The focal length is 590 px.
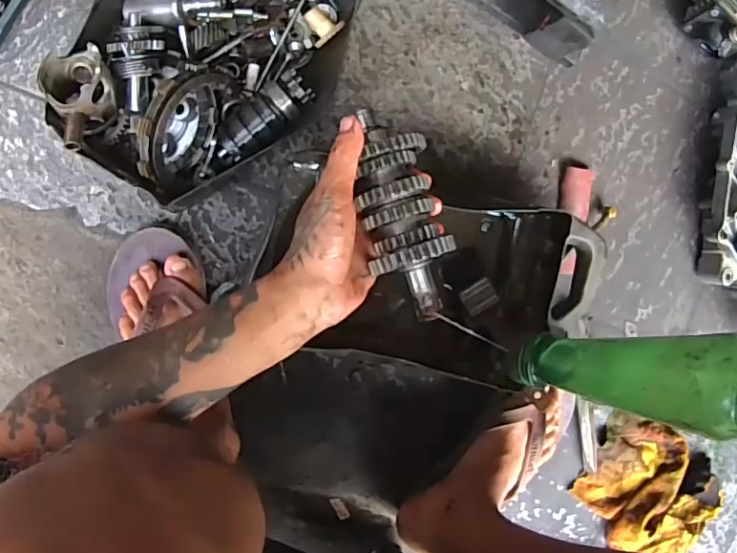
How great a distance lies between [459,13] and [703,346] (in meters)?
0.462

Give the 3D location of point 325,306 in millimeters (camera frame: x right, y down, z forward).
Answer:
(-28, 19, 384)

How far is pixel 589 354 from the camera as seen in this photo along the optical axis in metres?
0.300

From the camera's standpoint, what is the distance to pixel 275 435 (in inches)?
23.52

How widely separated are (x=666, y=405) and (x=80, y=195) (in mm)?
522

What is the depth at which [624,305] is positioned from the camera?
0.638 meters

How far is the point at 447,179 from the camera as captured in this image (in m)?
0.589

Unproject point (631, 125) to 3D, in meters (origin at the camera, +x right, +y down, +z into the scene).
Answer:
(0.308, -0.170, 0.622)

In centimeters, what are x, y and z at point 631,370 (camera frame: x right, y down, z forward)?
(12.6, 4.7, 26.1)

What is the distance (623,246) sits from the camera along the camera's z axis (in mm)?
633

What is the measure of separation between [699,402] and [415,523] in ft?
1.319

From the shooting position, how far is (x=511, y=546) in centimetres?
48.0

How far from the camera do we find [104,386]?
0.332m

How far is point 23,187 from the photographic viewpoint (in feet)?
1.670

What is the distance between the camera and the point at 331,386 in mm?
592
